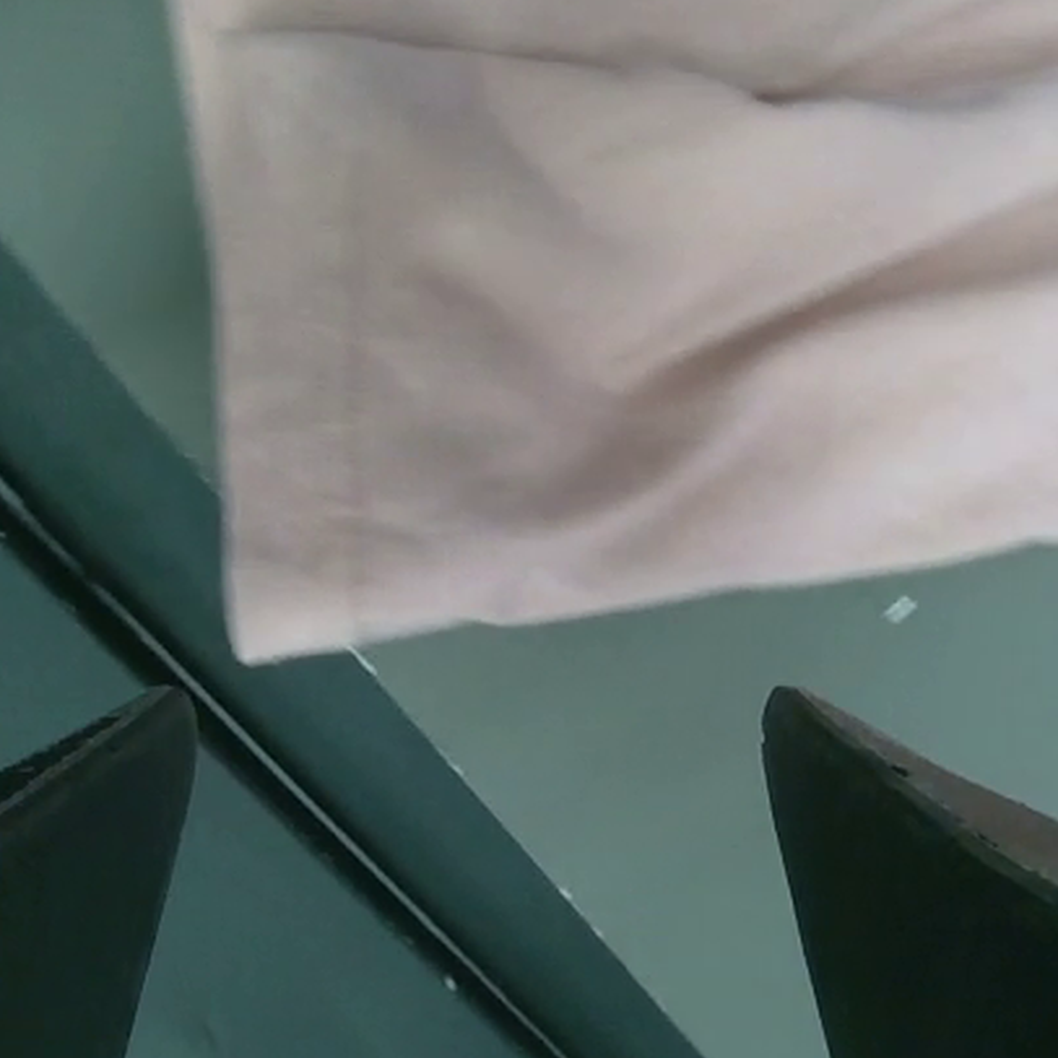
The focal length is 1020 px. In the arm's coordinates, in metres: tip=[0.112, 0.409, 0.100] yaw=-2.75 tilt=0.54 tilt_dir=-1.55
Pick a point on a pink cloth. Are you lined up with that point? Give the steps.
Pink cloth: at (661, 269)
Spot straight below the gripper: (414, 559)
Gap right in the image ≈ 0.057 m
Gap up in the image ≈ 0.054 m
Image right, in the arm's axes = (cos(yaw), sin(yaw)) = (cos(-2.75), sin(-2.75)) = (-0.924, -0.382)
Image up, in the arm's axes = (-sin(yaw), cos(yaw)) = (0.382, -0.924)
Move = gap right · image right + gap up · image up = 0.057 · (-0.924, -0.382) + 0.054 · (0.382, -0.924) = (-0.032, -0.072) m
Goal = tip + move = (0.112, 0.409) + (-0.032, -0.072) = (0.080, 0.337) m
Length of the move = √((-0.032)² + (-0.072)²) = 0.079 m
Lined up (within 0.02 m)? 0.079 ≥ 0.02, so no
